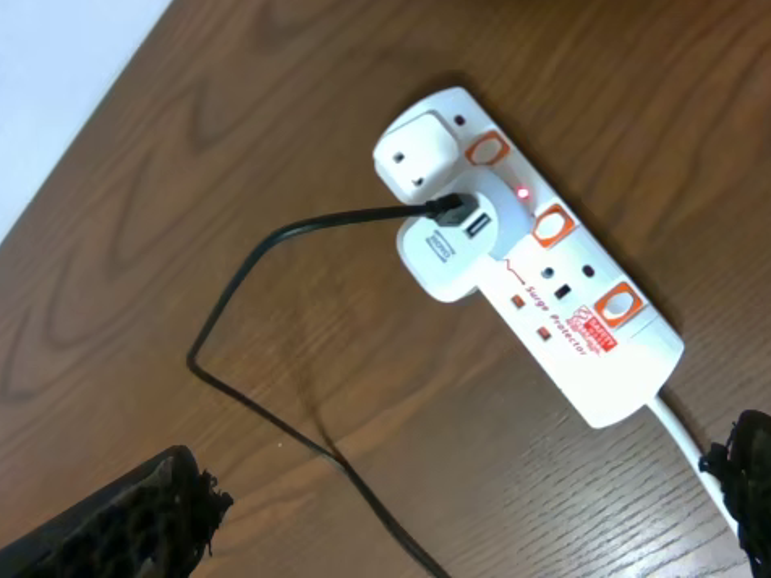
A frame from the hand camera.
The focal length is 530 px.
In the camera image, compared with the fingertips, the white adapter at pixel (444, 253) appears higher.
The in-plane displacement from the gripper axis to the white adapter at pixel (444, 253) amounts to 2 millimetres left and 25 millimetres down.
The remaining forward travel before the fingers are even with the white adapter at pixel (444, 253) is 176 millimetres.
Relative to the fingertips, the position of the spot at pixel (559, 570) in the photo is lower.
